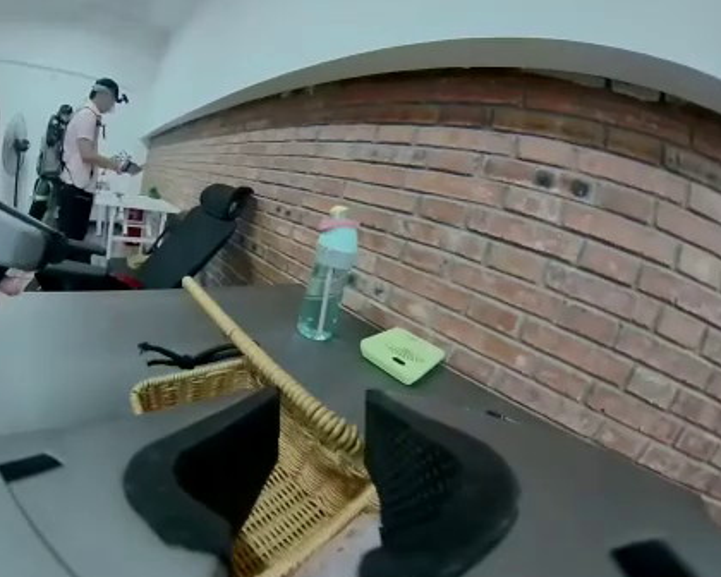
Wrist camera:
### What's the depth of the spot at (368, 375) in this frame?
about 0.472 m

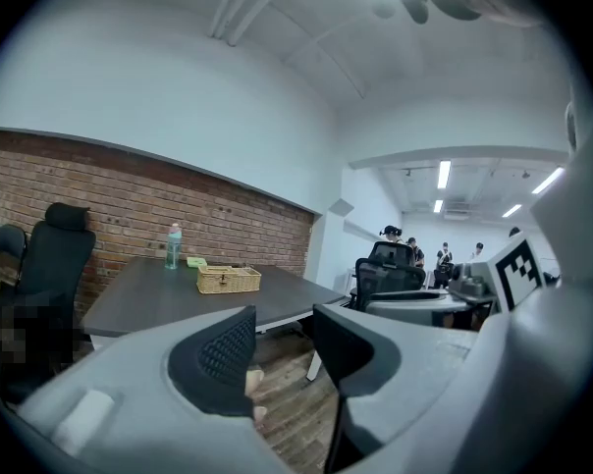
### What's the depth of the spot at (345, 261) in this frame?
about 2.433 m

